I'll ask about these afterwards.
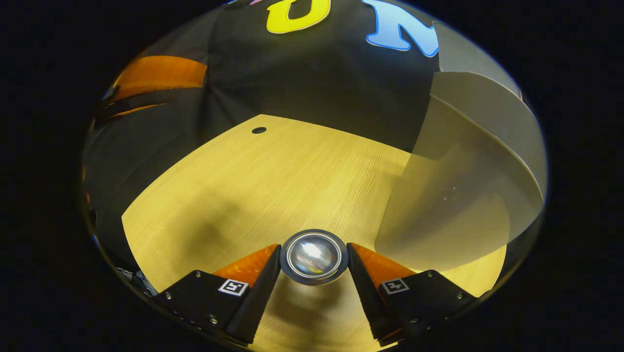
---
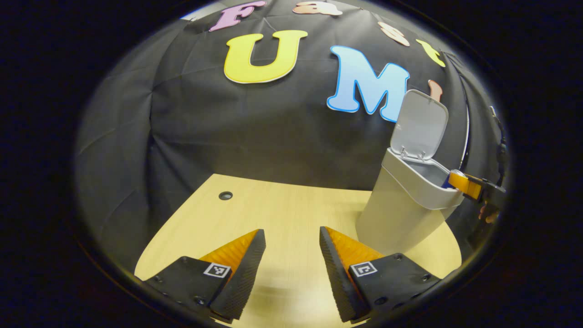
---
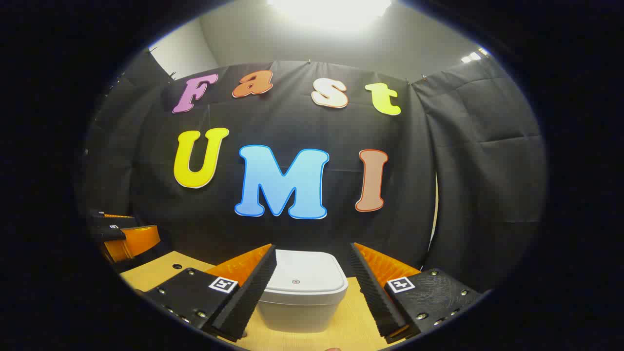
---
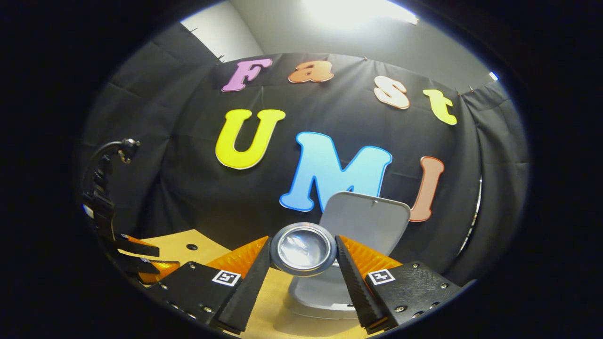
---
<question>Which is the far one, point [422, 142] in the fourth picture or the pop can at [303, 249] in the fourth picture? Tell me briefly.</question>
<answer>Point [422, 142] in the fourth picture sits farther back.</answer>
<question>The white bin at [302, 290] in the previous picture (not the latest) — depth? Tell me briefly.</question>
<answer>Roughly 22.0 centimetres.</answer>
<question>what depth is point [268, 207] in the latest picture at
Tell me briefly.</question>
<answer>Its depth is about 50.8 centimetres.</answer>
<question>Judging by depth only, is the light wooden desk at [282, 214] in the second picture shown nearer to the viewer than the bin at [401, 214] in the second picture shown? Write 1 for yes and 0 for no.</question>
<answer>0</answer>
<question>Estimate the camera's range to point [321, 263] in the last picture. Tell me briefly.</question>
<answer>Its depth is about 10.1 centimetres.</answer>
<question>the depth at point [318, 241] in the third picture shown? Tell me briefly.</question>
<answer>The camera is 58.2 centimetres from point [318, 241] in the third picture shown.</answer>
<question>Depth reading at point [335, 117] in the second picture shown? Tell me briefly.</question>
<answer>48.4 centimetres.</answer>
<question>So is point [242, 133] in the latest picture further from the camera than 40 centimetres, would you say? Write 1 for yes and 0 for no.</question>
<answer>1</answer>
